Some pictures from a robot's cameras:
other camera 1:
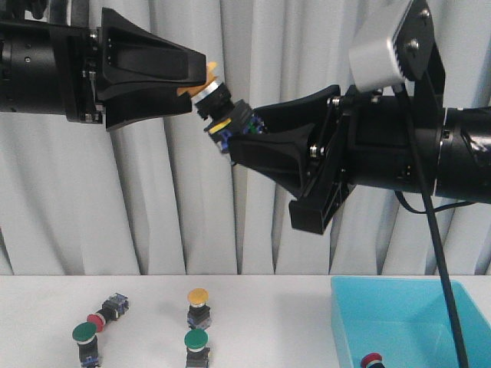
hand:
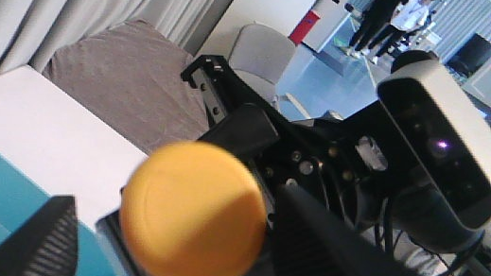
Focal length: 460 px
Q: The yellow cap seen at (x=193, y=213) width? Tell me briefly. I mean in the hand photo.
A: 37 millimeters or so.
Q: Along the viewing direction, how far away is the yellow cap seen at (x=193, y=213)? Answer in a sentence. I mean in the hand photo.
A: Its depth is about 109 millimeters.
